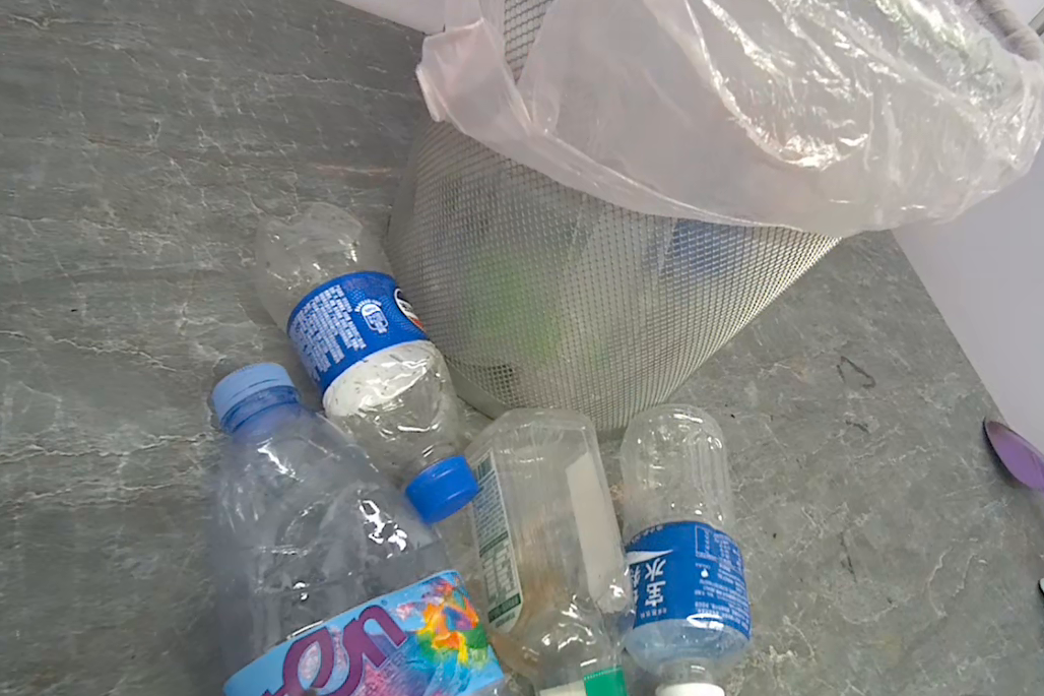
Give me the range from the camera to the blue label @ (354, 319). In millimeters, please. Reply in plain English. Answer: The blue label @ (354, 319) appears at a camera distance of 318 mm.
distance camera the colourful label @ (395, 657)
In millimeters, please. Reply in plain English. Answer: The camera sees the colourful label @ (395, 657) at a depth of 254 mm.
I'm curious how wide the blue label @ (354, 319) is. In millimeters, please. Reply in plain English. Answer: From the image, the width of the blue label @ (354, 319) is estimated at 53 mm.
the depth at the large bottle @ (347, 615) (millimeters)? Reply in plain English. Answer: The camera is separated from the large bottle @ (347, 615) by 254 mm.
